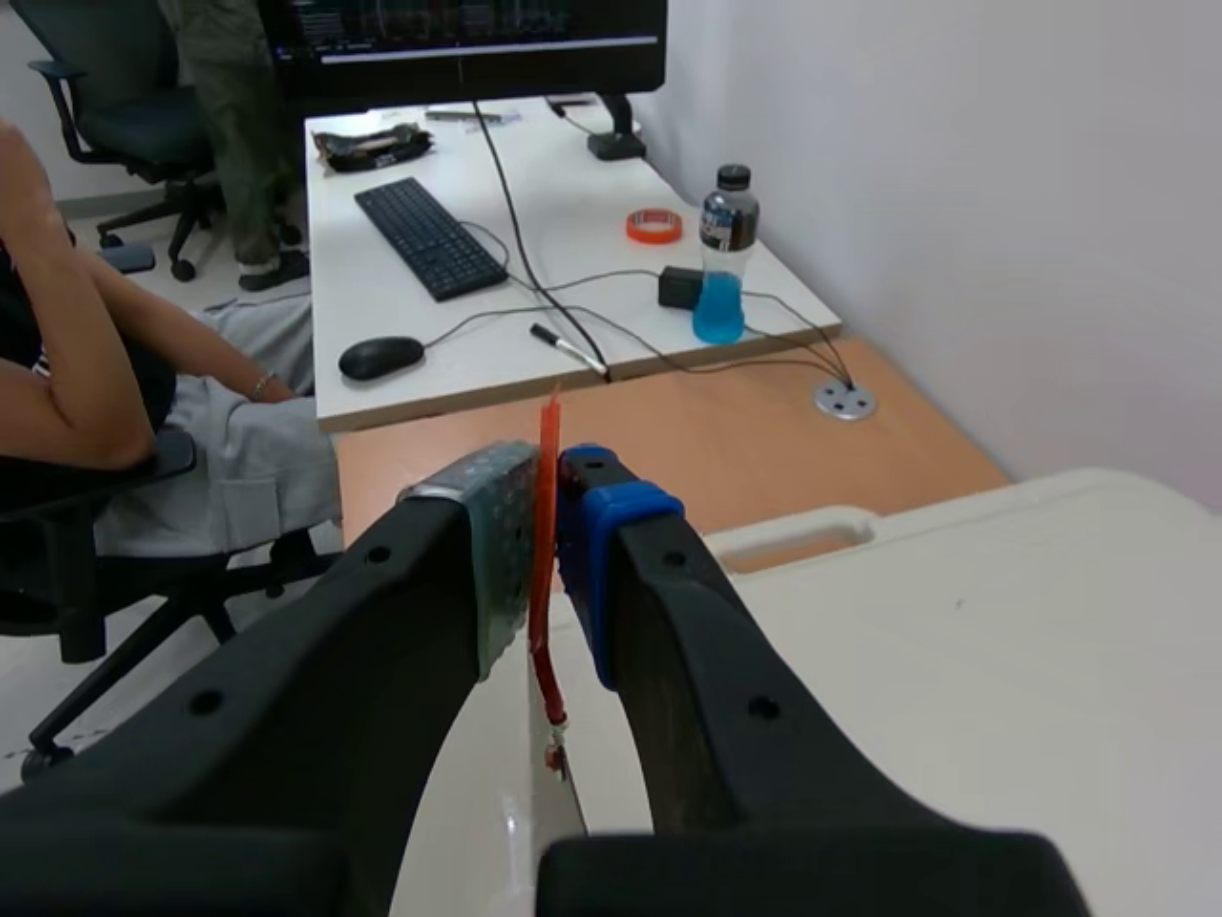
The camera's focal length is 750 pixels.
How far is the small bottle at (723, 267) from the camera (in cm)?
92.9
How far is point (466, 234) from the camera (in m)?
1.146
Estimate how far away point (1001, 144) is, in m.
0.725
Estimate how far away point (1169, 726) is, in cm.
37.1
